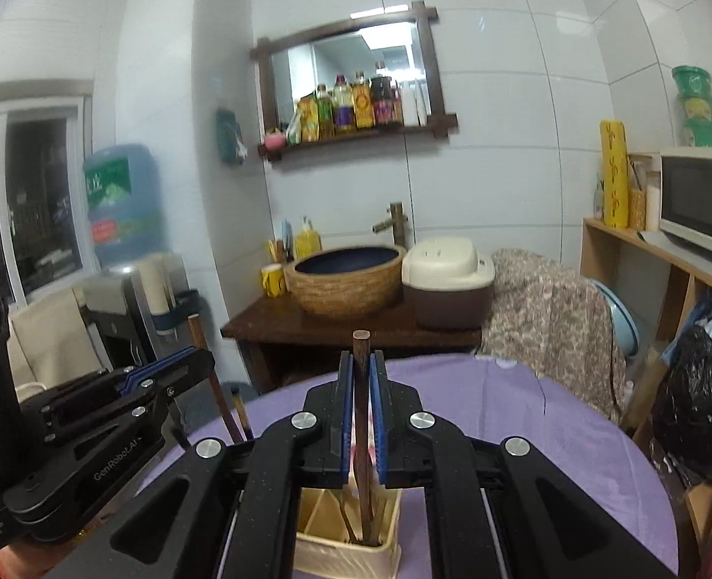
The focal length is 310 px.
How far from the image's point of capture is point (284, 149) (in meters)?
1.068

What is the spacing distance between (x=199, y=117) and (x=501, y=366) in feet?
3.589

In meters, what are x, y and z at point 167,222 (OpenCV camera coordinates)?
(-0.667, -0.231, 0.926)

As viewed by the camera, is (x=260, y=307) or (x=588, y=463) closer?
(x=588, y=463)

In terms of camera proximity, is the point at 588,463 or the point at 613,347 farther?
the point at 613,347

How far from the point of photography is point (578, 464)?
295 millimetres

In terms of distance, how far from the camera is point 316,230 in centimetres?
123.7

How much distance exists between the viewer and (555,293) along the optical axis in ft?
2.083

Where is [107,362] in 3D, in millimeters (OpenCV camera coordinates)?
(-963, 288, 885)

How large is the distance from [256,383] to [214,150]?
2.809 feet

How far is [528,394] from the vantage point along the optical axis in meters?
0.452

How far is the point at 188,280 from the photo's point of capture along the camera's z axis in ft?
3.240

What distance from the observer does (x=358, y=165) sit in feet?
3.629

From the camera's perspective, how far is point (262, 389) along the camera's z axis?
1.048m

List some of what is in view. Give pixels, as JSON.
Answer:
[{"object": "utensil holder", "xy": [347, 552]}]

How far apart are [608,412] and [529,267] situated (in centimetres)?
53.8

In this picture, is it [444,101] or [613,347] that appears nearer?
[613,347]

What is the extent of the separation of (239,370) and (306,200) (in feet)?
2.347
